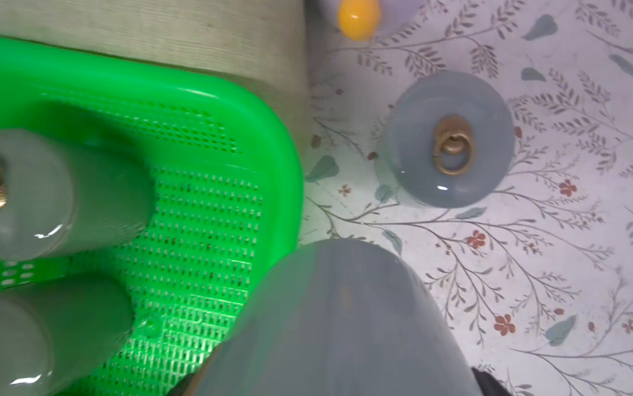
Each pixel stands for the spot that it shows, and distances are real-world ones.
d(pixel (519, 320), pixel (191, 270)) - 30.4 cm
pixel (191, 36) distance to camera - 19.2 cm
pixel (422, 119) distance to camera - 18.4 cm
range offset pixel (519, 320) behind pixel (490, 395) - 18.2 cm
